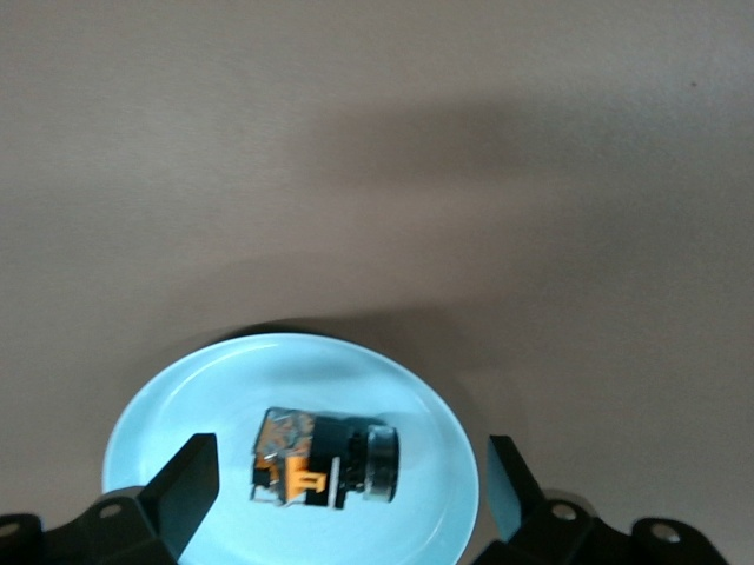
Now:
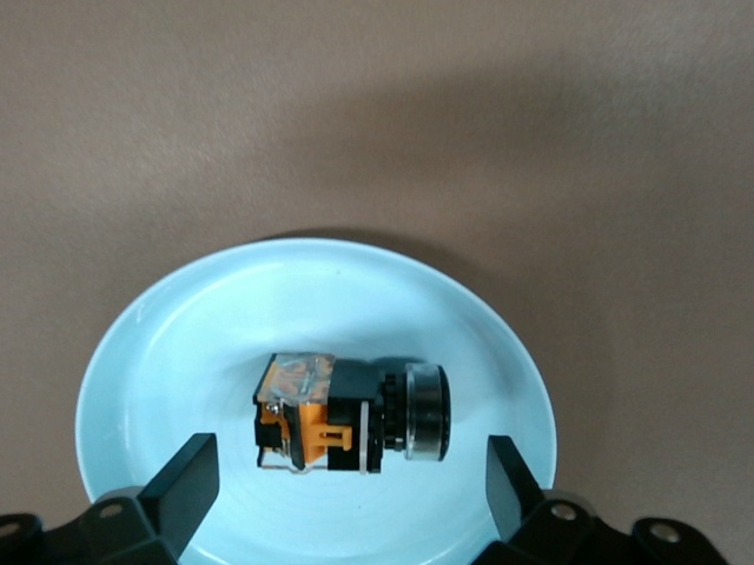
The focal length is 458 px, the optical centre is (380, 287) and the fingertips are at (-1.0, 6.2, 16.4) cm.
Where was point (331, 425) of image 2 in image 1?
[310, 472]
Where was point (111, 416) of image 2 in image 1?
[133, 458]
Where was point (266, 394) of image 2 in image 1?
[262, 447]
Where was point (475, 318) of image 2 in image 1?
[423, 393]
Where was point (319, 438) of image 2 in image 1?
[300, 481]
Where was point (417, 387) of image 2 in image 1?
[376, 446]
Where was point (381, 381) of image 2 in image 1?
[349, 438]
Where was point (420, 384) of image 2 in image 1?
[378, 443]
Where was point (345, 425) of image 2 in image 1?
[321, 472]
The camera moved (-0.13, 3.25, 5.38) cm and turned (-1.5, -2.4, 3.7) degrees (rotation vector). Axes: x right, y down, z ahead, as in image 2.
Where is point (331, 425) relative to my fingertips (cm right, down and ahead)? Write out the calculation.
Match in image 1: (310, 472)
Lens distortion: small
With the camera's turn undone = (310, 472) rotated by (1.5, 2.4, -3.7) degrees = (342, 461)
Disparity in y = 461 − 425 = 36 px
Pixels from centre = 461 − 287 = 174 px
Depth = (focal length × move down − pixels from centre × move ahead) ÷ disparity = (458 × 3.25 − 174 × 5.38) ÷ 36 = (1488.5 − 936.12) ÷ 36 = 552.38 ÷ 36 = 15.3 cm
Right of the camera = (x − centre x) × depth ÷ focal length = (331 − 380) × 15.3 ÷ 458 = -1.6 cm
Down from the camera = (y − centre y) × depth ÷ focal length = (425 − 287) × 15.3 ÷ 458 = 4.6 cm
From the fingertips = (right, down, depth) − fingertips = (-1.6, 4.6, 15.3) − (-1.0, 6.2, 16.4) = (-0.6, -1.6, -1.1) cm
If I closed now, would that point be between the fingertips? maybe
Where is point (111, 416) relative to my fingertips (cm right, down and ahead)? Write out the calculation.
Match in image 1: (133, 458)
Lens distortion: small
With the camera's turn undone = (133, 458) rotated by (1.5, 2.4, -3.7) degrees = (170, 456)
Disparity in x = 170 − 111 = 59 px
Pixels from centre = 170 − 380 = -210 px
Depth = (focal length × move right − pixels from centre × move ahead) ÷ disparity = (458 × (-0.13) − (-210) × 5.38) ÷ 59 = (-59.54 − (-1129.8)) ÷ 59 = 1070.26 ÷ 59 = 18.1 cm
Right of the camera ≈ -10.8 cm
Down from the camera ≈ 5.1 cm
From the fingertips = (right, down, depth) − fingertips = (-10.8, 5.1, 18.1) − (-1.0, 6.2, 16.4) = (-9.8, -1.1, 1.7) cm
If I closed now, would that point be between the fingertips? no
